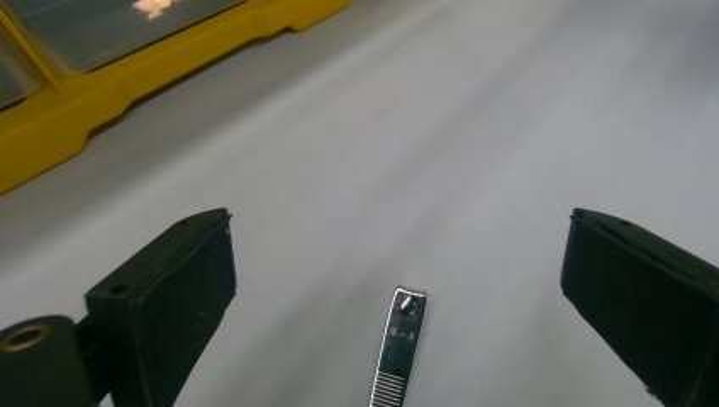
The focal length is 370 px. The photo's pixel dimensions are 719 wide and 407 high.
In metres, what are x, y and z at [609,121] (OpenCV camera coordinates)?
(0.140, -0.046, 0.205)

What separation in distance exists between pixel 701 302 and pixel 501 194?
4.51 inches

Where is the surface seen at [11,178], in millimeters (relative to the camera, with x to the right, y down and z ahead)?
(-150, -11, 157)

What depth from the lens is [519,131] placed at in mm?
197

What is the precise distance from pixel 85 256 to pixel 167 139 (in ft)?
0.21

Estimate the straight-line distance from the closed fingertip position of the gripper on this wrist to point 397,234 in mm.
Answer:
46

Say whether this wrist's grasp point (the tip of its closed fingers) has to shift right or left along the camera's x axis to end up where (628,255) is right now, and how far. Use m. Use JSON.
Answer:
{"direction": "right", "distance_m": 0.045}

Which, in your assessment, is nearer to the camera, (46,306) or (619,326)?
(619,326)

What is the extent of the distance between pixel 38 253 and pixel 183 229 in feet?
0.38

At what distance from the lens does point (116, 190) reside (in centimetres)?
16.4

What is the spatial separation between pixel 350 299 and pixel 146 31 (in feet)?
0.54

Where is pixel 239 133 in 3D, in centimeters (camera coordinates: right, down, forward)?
(-6.1, -3.6, 18.6)

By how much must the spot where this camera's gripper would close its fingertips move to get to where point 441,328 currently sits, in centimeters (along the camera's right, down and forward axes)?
(2.1, 3.9, 2.4)

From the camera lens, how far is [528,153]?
189 mm

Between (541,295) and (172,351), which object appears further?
(541,295)

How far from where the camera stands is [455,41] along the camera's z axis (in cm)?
23.9

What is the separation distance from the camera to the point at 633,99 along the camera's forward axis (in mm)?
216

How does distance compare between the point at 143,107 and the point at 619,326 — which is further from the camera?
the point at 143,107

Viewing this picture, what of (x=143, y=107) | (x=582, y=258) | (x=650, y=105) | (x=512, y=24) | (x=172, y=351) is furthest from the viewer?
(x=512, y=24)

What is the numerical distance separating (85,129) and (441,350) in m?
0.18

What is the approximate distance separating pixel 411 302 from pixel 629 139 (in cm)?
15.8

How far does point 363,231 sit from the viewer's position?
0.16 metres

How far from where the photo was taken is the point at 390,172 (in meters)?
0.18

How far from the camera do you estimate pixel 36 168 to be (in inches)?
6.40

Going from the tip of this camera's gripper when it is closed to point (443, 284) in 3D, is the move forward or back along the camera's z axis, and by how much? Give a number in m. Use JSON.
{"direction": "forward", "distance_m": 0.034}

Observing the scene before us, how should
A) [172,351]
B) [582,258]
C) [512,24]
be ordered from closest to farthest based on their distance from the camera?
[172,351] → [582,258] → [512,24]

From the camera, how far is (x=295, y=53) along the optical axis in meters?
0.22
